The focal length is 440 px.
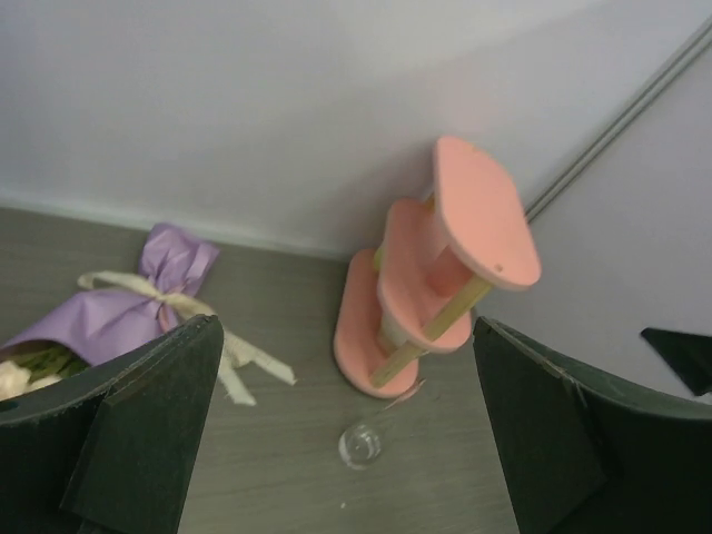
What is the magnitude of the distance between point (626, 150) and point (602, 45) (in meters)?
0.23

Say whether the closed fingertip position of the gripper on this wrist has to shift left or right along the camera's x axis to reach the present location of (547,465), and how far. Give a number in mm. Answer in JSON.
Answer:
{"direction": "right", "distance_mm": 45}

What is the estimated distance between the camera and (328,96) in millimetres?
730

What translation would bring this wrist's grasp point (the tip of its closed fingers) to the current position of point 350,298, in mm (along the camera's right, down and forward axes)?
(-9, 42, 756)

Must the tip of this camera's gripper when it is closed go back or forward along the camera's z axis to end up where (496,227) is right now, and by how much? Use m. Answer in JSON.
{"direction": "forward", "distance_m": 0.514}

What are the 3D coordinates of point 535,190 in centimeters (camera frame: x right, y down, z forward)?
(42.9, -18.9, 104.5)

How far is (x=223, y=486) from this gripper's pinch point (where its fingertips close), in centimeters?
54.5

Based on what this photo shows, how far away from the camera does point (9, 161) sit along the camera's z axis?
26.78 inches

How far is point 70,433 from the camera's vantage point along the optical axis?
0.07 m

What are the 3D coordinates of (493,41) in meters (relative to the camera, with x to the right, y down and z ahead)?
(0.228, -0.382, 0.725)

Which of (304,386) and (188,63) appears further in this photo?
(304,386)

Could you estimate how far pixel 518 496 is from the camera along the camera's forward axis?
0.364 feet

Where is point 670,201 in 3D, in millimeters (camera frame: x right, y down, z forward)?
(593, -128, 817)

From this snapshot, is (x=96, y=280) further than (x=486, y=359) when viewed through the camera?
Yes

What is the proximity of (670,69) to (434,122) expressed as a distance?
476 millimetres

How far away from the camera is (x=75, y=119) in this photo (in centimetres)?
65.6

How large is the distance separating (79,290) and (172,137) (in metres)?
0.28

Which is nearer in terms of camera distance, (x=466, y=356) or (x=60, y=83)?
(x=60, y=83)

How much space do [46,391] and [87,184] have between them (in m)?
0.79

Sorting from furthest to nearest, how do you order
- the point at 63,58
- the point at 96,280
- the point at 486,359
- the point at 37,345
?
1. the point at 96,280
2. the point at 63,58
3. the point at 37,345
4. the point at 486,359

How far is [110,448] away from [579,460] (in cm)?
8.8

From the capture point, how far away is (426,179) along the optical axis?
0.93m

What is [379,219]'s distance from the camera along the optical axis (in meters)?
0.99

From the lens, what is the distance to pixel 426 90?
2.514 feet

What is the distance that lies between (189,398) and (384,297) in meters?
0.59

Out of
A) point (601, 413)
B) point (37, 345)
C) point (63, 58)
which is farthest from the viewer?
point (63, 58)

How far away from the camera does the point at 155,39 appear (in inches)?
23.61
